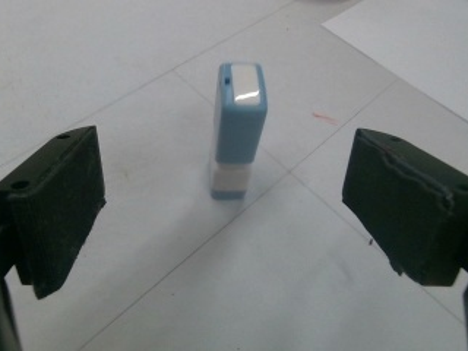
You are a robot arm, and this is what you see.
the small blue stamp at (239, 127) camera range ... 10.2 centimeters
the small blue stamp at (239, 127) width (real) ... 1.5 centimeters
